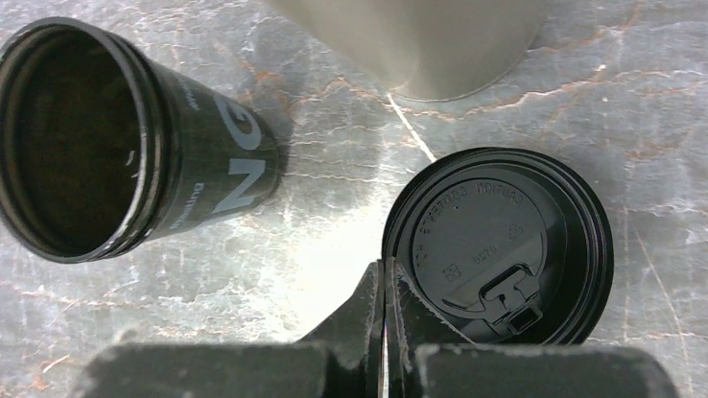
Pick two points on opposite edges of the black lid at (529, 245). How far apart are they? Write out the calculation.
Real span: about 9.3 cm
Opposite edges: (383, 245), (611, 245)
Span in pixels = 611 - 383 = 228 px
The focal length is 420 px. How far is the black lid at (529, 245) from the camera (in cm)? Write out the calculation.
Distance = focal length * real span / span in pixels = 420 * 9.3 / 228 = 17.1 cm
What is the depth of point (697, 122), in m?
0.177
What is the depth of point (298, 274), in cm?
24.4
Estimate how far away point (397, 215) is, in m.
0.176
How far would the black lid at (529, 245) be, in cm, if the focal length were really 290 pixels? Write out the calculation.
Distance = focal length * real span / span in pixels = 290 * 9.3 / 228 = 11.8 cm
